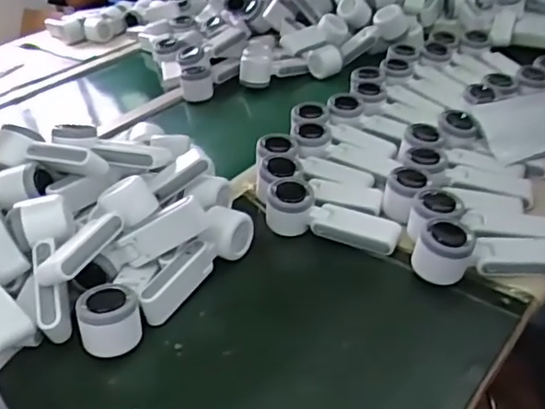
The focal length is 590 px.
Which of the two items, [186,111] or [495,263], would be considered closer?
[495,263]

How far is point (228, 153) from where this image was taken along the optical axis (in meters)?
1.156

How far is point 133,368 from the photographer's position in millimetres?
585

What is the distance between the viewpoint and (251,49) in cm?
115.0

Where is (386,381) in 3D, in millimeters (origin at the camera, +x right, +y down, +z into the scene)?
(106, 165, 542)

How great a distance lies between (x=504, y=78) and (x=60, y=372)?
0.748 m

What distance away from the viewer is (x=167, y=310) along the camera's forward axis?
633mm

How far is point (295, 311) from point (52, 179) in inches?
13.66

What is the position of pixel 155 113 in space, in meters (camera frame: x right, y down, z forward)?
(-0.224, -0.174, 1.134)

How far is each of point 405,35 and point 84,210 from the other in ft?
2.340

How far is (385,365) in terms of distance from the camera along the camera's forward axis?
0.556m

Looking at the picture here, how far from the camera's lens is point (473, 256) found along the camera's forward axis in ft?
2.046

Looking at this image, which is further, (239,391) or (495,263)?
(495,263)

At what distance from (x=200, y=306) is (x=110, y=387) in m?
0.124

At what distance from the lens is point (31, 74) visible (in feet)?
4.883

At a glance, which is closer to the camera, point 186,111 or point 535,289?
point 535,289

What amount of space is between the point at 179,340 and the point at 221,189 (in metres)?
0.213

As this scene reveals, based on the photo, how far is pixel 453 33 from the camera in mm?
1081

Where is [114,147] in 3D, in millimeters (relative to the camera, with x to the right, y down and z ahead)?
(-197, -71, 744)

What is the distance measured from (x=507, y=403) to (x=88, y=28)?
129.2cm

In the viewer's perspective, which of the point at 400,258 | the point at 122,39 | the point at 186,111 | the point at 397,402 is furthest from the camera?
the point at 122,39

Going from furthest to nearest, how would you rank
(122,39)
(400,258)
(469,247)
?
(122,39) → (400,258) → (469,247)

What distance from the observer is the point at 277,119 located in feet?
3.798
